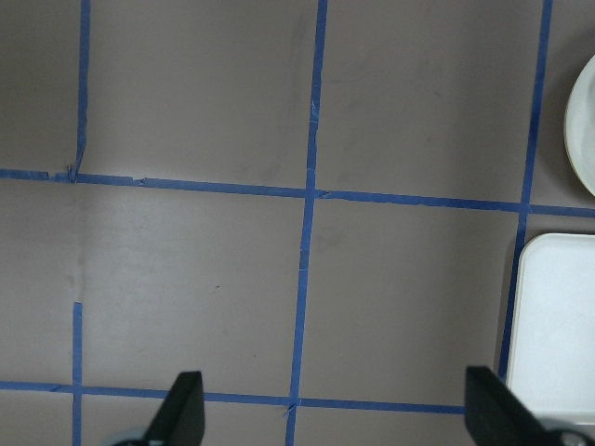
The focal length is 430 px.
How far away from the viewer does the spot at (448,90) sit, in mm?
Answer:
462 mm.
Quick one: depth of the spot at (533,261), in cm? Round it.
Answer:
48 cm.
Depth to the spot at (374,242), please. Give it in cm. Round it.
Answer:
48 cm.
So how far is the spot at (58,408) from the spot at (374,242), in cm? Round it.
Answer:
41 cm.
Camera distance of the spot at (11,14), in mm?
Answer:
442 mm.
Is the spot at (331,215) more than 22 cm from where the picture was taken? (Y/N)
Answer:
Y.
